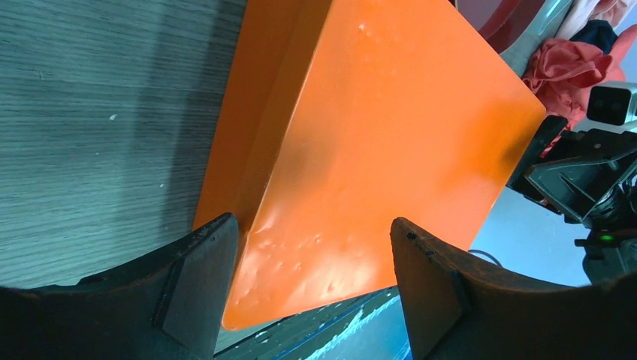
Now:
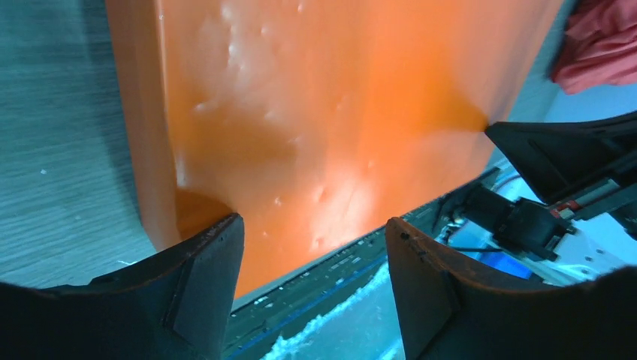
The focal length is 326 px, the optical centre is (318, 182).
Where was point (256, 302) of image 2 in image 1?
[257, 336]
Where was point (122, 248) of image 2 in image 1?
hidden
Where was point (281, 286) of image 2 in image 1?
[279, 322]
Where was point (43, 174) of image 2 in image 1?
[160, 187]
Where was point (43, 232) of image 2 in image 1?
[139, 237]
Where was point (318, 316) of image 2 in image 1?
[300, 359]
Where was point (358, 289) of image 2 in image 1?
[334, 337]
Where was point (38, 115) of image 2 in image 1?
[178, 140]
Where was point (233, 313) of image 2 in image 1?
[236, 345]
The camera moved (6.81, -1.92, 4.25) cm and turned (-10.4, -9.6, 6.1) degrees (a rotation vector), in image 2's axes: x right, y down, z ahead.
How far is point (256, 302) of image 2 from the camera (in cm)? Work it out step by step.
Same point in image 1: (257, 336)
Lens distortion: small
Without the rotation = (257, 336) rotated by (10.4, 9.6, -6.1) degrees = (327, 269)
Parallax in x = 327 - 256 = 71 px
Pixels from centre = 327 - 318 = 9 px
Depth = (focal length · move right - pixels from centre · move ahead) / parallax = (326 · 6.81 - 9 · 4.25) / 71 = (2220.06 - 38.25) / 71 = 2181.81 / 71 = 30.7 cm
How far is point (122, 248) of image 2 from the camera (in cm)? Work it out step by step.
Same point in image 1: hidden, so can't triangulate
Estimated depth ≈ 19.1 cm
